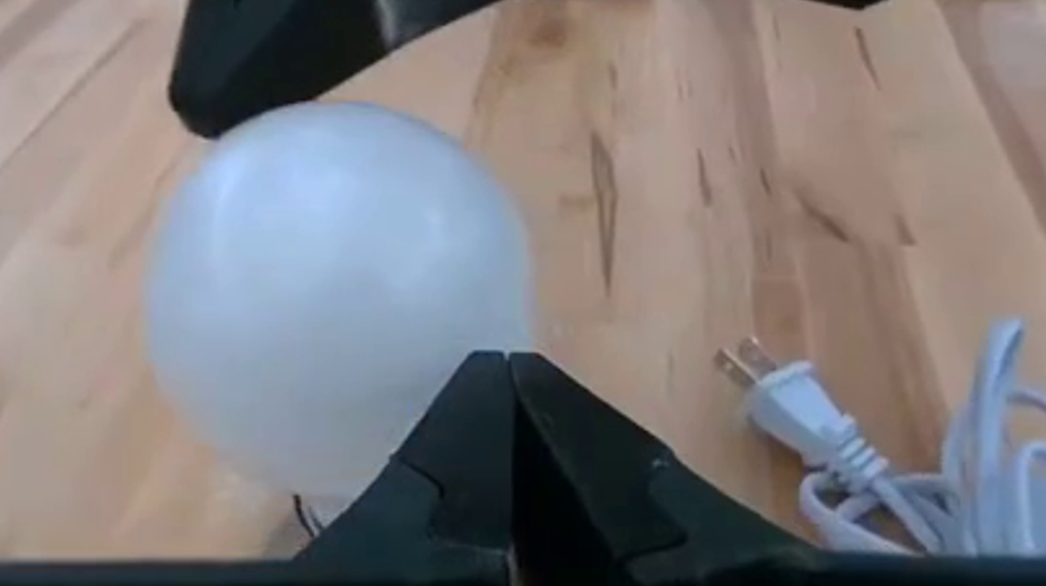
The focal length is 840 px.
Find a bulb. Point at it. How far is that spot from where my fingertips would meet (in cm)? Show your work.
Where the fingertips would meet: pixel (513, 401), depth: about 11.0 cm
Bulb: pixel (338, 276), depth: about 11.3 cm
Ahead = object depth - fingertip depth = 11.3 - 11.0 = 0.3 cm
Right of the fingertips: about -2.3 cm
Down from the fingertips: about -1.6 cm
Distance = sqrt(ahead^2 + right^2 + down^2) = sqrt(0.3^2 + (-2.3)^2 + (-1.6)^2) = 2.8 cm
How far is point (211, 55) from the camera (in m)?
0.125
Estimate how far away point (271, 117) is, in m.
0.132
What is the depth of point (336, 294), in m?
0.113
